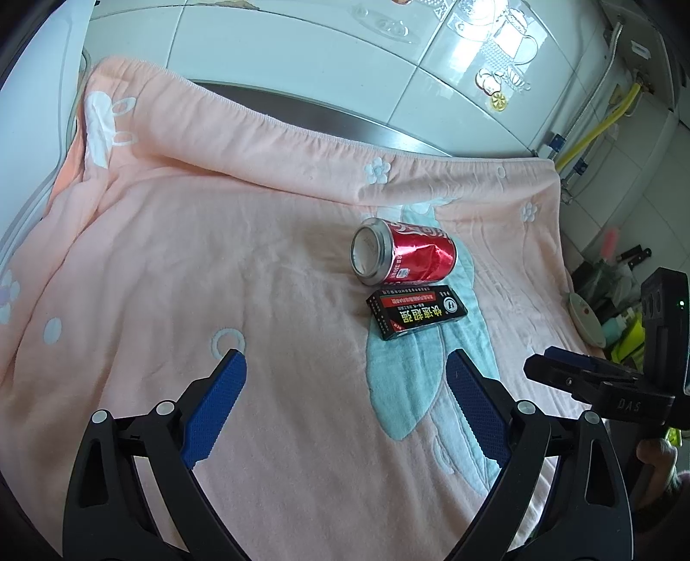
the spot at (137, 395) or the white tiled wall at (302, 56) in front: spot at (137, 395)
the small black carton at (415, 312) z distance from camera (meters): 0.241
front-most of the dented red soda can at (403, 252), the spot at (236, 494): spot at (236, 494)
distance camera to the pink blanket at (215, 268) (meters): 0.205
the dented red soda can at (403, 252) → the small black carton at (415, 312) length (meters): 0.057
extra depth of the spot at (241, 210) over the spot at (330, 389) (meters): 0.086
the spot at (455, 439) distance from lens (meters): 0.186
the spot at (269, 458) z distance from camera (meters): 0.129
